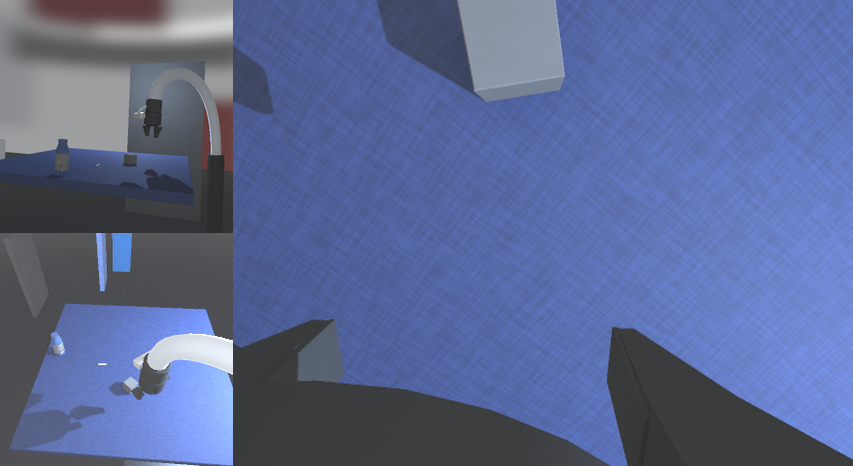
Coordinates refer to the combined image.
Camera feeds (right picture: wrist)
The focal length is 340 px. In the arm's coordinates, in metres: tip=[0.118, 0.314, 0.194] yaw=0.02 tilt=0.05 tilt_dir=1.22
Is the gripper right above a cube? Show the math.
Cube: pixel (511, 46)
Spot straight below the gripper: (509, 235)
Offset right in the picture ≈ 0.005 m
Offset up in the picture ≈ 0.094 m
Picture right, in the arm's axes = (cos(yaw), sin(yaw)) = (cos(0.02), sin(0.02)) = (1.000, 0.020)
Picture up, in the arm's axes = (-sin(yaw), cos(yaw)) = (-0.020, 1.000)
Move = offset right × picture right + offset up × picture up = 0.005 × (1.000, 0.020) + 0.094 × (-0.020, 1.000) = (0.003, 0.094) m
Goal = tip + move = (0.118, 0.314) + (0.003, 0.094) = (0.121, 0.408) m
Distance to move = √(0.003² + 0.094²) = 0.094 m
Lined up (within 0.02 m)? 0.094 ≥ 0.02, so no
